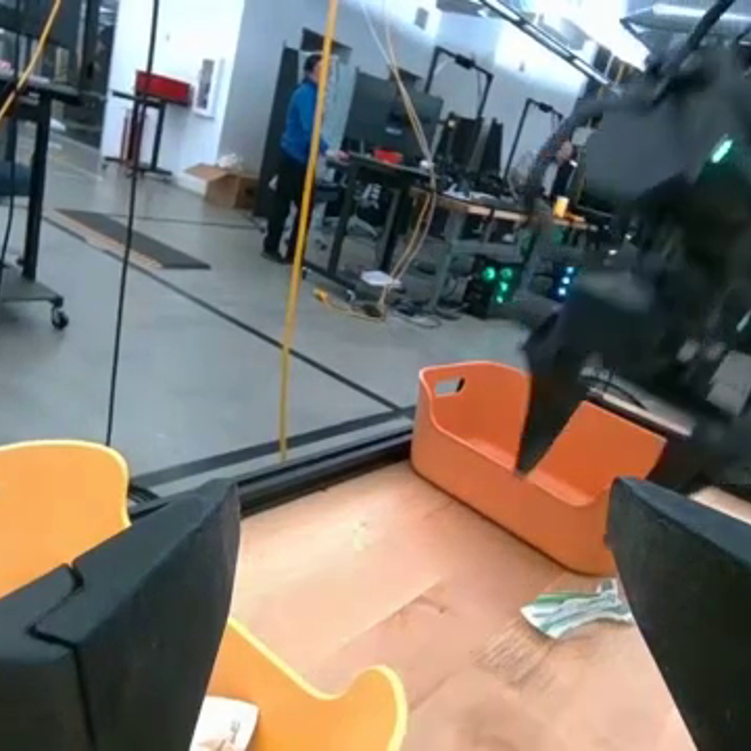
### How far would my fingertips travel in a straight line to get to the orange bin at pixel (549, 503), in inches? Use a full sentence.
Distance from the claw tips to the orange bin at pixel (549, 503) is estimated at 14.7 inches.

